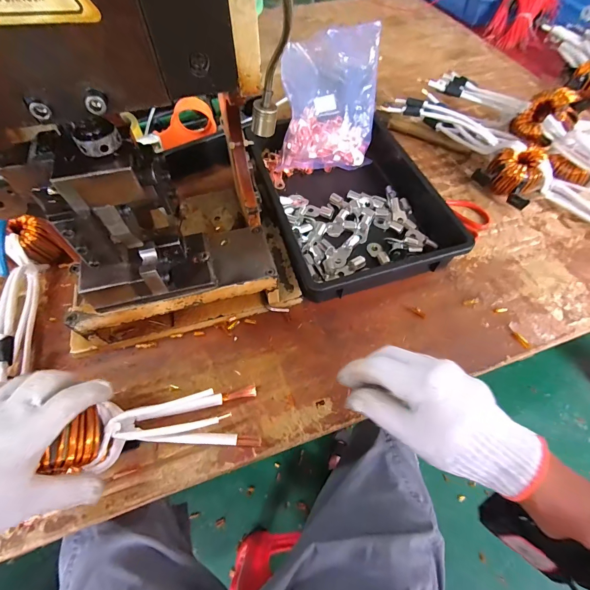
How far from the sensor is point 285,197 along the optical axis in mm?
553

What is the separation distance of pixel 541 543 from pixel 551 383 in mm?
1185

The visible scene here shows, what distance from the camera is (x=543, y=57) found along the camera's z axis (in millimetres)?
870

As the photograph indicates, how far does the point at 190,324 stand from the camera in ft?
1.432

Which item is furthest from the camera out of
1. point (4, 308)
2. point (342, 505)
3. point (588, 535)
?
point (342, 505)

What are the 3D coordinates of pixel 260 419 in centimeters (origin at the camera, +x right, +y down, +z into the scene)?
(-4.1, 14.9, 38.4)

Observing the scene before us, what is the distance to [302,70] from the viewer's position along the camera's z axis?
56.0 centimetres

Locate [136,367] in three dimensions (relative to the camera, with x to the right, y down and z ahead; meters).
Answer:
(-0.208, 0.095, 0.421)

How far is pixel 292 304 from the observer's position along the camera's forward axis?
461 mm

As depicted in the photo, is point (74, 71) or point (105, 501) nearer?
point (74, 71)

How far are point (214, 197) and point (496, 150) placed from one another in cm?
50.3

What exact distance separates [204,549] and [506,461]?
3.187ft

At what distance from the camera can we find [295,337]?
0.436 meters

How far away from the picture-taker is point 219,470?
35.6 cm

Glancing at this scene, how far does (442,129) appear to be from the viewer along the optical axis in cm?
63.6

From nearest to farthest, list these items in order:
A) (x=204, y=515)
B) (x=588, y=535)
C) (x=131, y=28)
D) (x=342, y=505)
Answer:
(x=131, y=28)
(x=588, y=535)
(x=342, y=505)
(x=204, y=515)

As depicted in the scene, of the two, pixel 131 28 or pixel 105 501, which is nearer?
pixel 131 28

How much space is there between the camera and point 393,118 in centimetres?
67.8

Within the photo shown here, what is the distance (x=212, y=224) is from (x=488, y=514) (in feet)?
1.633

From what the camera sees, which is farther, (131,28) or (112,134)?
(112,134)

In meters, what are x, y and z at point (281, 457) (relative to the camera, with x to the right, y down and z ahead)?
(-0.041, 0.514, 1.014)

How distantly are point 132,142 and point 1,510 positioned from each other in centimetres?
29.6

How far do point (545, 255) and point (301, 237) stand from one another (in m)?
0.391
